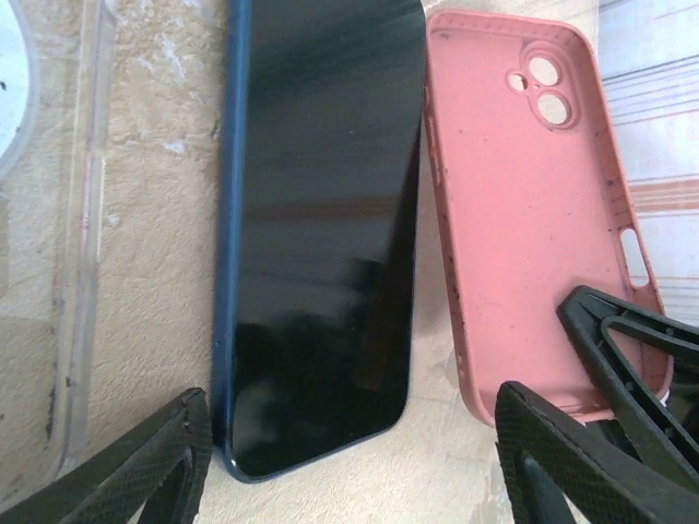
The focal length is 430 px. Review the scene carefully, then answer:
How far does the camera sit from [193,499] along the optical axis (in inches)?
3.34

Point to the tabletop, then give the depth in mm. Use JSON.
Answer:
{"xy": [153, 218], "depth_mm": 91}

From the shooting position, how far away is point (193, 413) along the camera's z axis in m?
0.085

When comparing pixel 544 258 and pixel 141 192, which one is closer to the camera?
pixel 141 192

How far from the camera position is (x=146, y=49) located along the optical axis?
90mm

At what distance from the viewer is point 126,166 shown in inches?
3.42

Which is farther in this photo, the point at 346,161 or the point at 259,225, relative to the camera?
the point at 346,161

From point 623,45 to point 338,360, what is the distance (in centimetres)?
44.8

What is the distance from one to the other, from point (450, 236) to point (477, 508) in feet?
0.464

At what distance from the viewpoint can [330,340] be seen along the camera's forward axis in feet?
0.392

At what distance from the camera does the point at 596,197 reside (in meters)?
0.166

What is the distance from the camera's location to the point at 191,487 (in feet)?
0.273

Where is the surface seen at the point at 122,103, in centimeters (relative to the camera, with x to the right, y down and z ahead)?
(-4.5, -3.2, 8.6)

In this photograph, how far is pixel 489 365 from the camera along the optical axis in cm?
14.0

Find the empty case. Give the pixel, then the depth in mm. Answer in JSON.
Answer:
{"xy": [524, 207], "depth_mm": 158}

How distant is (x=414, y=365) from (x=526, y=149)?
0.310 ft

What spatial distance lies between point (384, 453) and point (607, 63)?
43.7 centimetres

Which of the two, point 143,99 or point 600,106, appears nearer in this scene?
point 143,99

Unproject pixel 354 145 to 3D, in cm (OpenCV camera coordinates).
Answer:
(0.3, -3.3, 12.6)

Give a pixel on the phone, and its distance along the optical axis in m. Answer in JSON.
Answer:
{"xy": [321, 229], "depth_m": 0.117}
